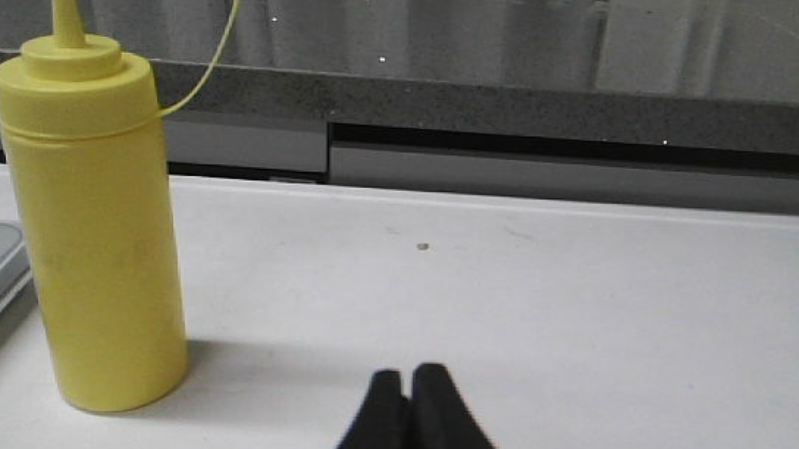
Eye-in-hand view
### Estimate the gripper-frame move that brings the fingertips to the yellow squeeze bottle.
Left: 13 cm / up: 1 cm / forward: 18 cm.

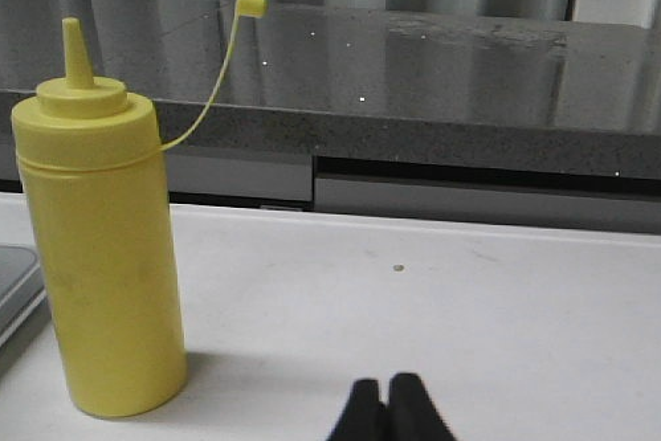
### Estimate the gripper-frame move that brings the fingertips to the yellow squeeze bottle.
Left: 13 cm / up: 1 cm / forward: 18 cm.

